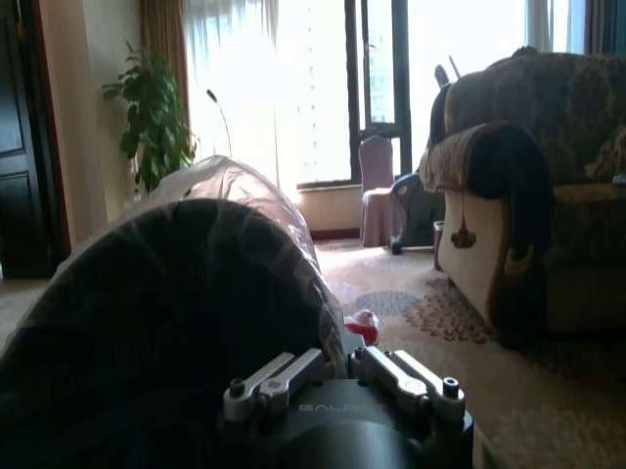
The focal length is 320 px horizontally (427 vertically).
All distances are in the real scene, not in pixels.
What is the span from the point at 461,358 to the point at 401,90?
9.993 ft

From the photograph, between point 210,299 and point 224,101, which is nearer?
point 210,299

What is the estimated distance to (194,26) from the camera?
3798mm

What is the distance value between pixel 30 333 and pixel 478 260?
1.471 metres

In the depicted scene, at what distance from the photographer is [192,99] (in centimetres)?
388.0

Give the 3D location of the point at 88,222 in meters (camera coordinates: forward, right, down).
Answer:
(3.142, -2.244, -0.135)

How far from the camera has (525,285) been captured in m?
1.171

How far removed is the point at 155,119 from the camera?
3101 mm

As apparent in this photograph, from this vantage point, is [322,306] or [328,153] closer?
[322,306]

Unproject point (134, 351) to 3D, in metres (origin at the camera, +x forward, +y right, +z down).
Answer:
(0.202, -0.115, 0.053)

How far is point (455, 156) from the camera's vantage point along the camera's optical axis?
4.063ft

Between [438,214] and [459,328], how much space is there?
5.256 ft

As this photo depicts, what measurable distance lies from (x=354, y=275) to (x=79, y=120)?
2.853 metres

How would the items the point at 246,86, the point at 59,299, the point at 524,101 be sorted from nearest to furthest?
the point at 59,299
the point at 524,101
the point at 246,86

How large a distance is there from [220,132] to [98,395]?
12.918ft

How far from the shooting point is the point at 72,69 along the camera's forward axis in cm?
300.1

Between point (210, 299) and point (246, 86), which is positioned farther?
point (246, 86)

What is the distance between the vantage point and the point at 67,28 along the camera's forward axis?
116.93 inches

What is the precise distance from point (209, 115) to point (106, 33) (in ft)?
3.758

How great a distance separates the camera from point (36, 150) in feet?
9.838

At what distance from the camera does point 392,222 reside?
10.427 feet

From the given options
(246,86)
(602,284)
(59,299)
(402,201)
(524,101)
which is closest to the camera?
(59,299)

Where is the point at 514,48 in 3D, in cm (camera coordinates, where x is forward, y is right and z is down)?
(341.4, 215.8, -156.0)
